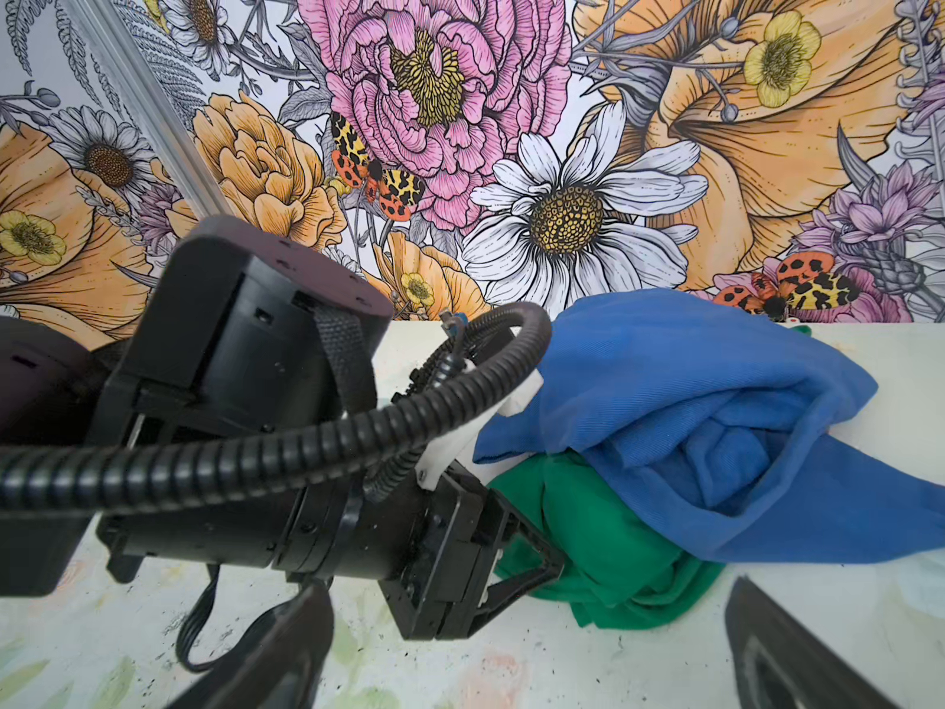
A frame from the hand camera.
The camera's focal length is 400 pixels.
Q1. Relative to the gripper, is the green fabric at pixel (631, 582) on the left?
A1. no

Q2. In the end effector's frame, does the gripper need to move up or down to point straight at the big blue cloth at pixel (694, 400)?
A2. down

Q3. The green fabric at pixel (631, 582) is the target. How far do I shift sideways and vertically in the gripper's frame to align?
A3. right 6.6cm / down 13.2cm

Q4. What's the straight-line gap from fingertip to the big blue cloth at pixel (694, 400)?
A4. about 20.6cm

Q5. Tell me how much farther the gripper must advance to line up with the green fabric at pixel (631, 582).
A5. about 10.3cm

